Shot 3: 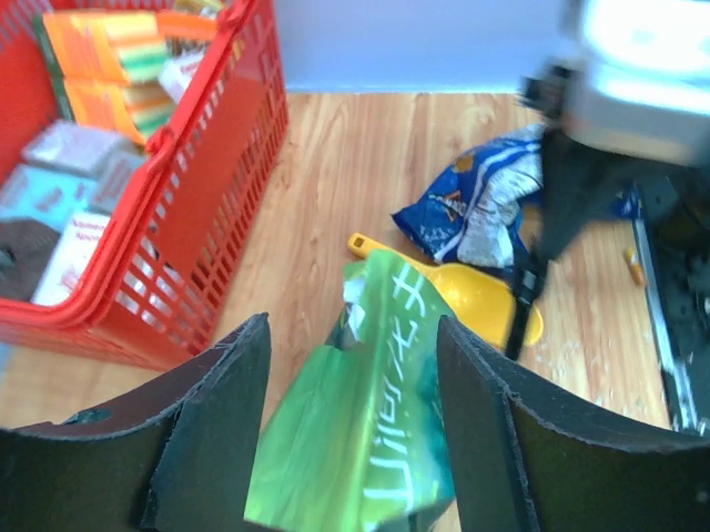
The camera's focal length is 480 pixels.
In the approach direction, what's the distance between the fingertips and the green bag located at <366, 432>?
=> roughly 2.3 centimetres
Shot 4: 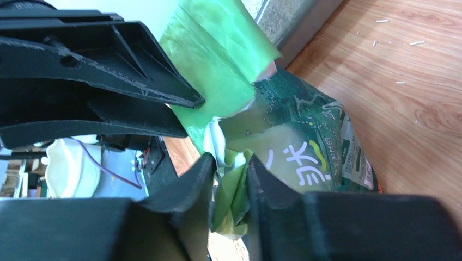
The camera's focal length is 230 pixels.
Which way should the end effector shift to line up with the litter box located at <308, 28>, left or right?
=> right
